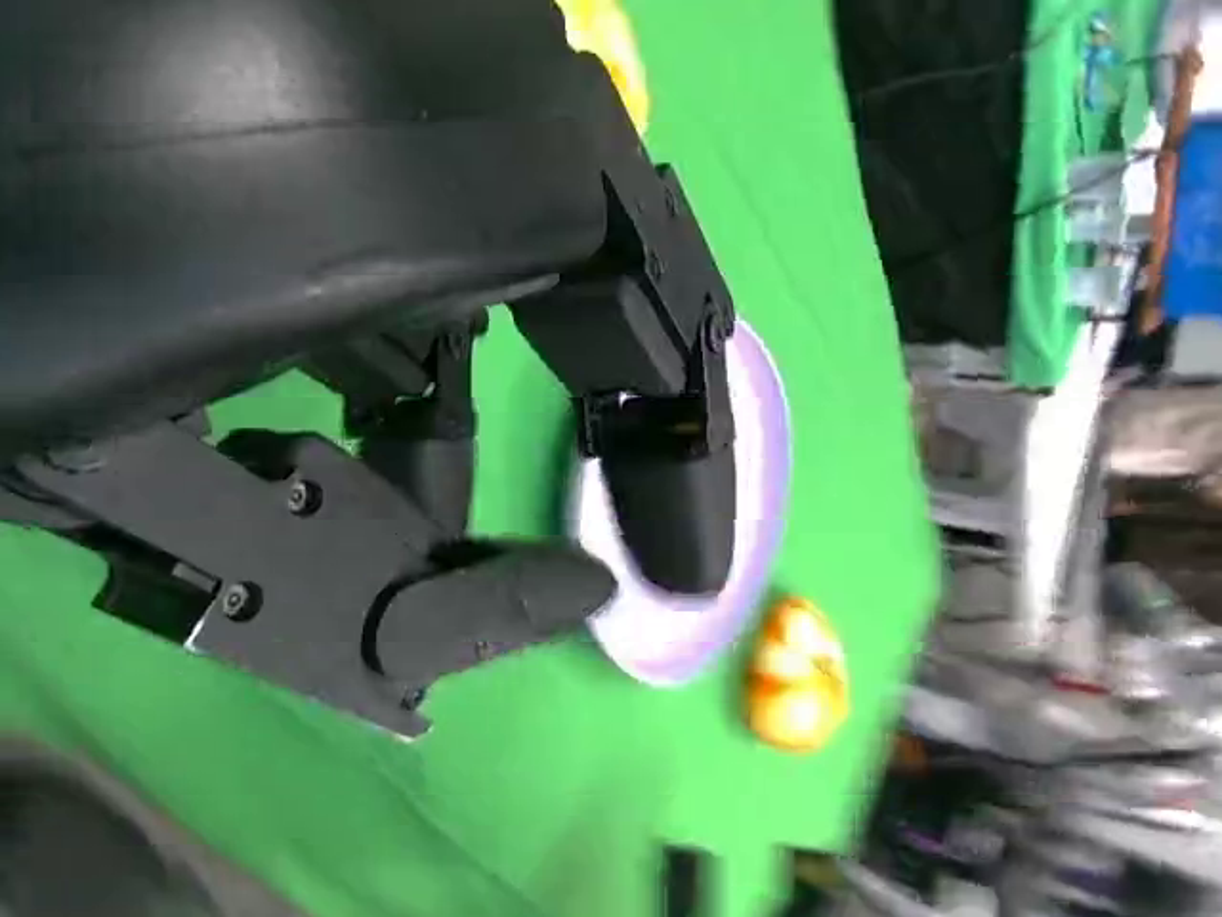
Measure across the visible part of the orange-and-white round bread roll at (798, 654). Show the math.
Actual span: about 10.2 cm
Edge pixels: (798, 600), (798, 749)
Span in the image = 749 - 600 = 149 px
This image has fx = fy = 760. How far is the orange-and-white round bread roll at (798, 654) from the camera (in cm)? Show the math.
Distance = focal length * actual span / span in the image = 760 * 10.2 / 149 = 52.0 cm
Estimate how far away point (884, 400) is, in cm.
70.9
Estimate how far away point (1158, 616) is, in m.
2.371
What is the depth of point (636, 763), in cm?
42.0
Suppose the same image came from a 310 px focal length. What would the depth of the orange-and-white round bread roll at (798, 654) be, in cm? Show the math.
Distance = focal length * actual span / span in the image = 310 * 10.2 / 149 = 21.2 cm
